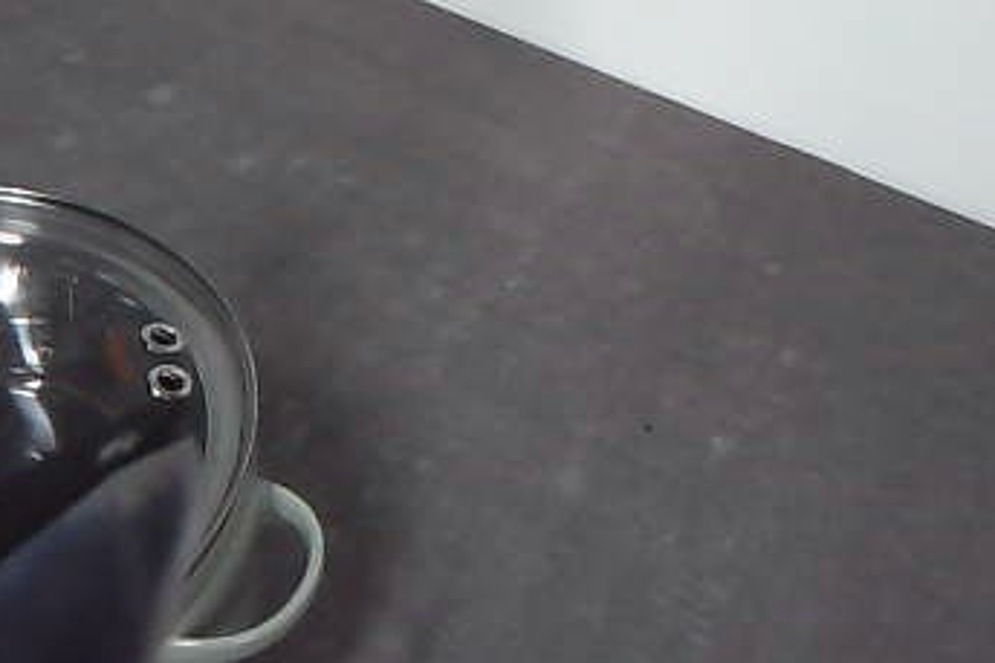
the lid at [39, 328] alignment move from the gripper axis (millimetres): 220 left / 165 down
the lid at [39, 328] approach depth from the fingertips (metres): 0.336
